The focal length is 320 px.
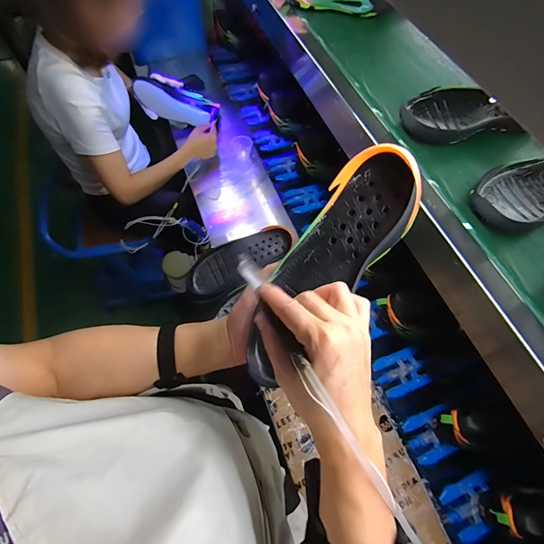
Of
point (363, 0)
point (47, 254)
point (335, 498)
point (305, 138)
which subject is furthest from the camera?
point (47, 254)

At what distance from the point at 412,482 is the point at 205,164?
0.983m

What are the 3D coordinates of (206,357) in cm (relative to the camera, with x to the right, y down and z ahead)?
(-8.1, 10.6, 40.1)

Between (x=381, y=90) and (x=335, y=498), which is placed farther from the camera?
(x=381, y=90)

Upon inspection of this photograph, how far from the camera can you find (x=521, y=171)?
48.8cm

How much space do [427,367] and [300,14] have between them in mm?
887

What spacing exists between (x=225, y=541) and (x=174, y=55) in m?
1.520

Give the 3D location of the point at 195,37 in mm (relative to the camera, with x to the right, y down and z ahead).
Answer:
(-307, -937, 1282)

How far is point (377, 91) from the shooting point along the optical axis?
63.0 centimetres

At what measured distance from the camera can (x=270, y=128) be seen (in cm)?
115.5

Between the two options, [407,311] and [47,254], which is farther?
[47,254]

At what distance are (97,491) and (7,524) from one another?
0.049 m

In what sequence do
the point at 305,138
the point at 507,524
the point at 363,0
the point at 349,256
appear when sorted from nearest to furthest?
the point at 349,256 < the point at 507,524 < the point at 363,0 < the point at 305,138

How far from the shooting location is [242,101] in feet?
4.164

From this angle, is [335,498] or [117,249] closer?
[335,498]

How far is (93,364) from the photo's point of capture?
370 mm

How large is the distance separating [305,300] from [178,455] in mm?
175

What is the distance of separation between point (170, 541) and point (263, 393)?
0.533m

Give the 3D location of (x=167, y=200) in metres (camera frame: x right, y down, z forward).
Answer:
(-0.372, -0.256, 1.142)

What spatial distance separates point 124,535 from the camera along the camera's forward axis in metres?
0.198

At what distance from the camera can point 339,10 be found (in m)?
0.729

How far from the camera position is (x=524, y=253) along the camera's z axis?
446mm

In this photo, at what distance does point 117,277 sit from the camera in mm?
1465
